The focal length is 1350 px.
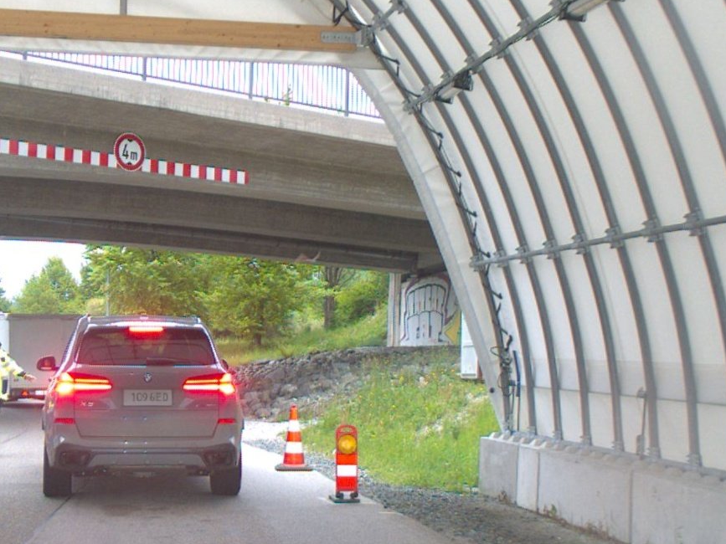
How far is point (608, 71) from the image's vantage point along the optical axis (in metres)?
10.7

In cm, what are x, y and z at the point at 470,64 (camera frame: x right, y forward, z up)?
(100, 1305, 188)

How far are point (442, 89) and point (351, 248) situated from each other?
30.6 metres

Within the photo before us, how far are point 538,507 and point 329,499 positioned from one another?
203 centimetres

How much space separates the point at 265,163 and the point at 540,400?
16.1 metres

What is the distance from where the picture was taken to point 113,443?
40.4 ft

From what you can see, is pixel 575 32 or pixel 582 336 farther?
pixel 582 336

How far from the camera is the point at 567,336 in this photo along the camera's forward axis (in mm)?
13344

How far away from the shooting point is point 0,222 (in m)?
36.5

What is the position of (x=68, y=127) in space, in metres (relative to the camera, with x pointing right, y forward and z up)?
(-5.84, 26.58, 2.73)

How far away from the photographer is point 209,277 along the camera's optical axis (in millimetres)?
56520

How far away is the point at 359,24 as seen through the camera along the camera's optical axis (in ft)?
48.2

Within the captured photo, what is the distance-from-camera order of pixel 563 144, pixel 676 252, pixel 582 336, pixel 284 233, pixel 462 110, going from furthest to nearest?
1. pixel 284 233
2. pixel 462 110
3. pixel 582 336
4. pixel 563 144
5. pixel 676 252

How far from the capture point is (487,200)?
14174 millimetres

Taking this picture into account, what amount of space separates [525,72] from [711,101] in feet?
9.02

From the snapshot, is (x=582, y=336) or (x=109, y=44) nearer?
(x=582, y=336)

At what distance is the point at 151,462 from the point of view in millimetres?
12357

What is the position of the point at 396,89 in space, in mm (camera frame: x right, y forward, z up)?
(352, 14887, 1891)

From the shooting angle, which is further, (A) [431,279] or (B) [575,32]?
(A) [431,279]

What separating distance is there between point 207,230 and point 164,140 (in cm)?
1268

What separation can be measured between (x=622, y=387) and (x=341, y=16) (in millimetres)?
5126

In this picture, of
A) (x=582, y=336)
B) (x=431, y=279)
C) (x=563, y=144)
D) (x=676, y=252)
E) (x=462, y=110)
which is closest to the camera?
(x=676, y=252)

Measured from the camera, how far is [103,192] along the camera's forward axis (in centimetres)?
3282
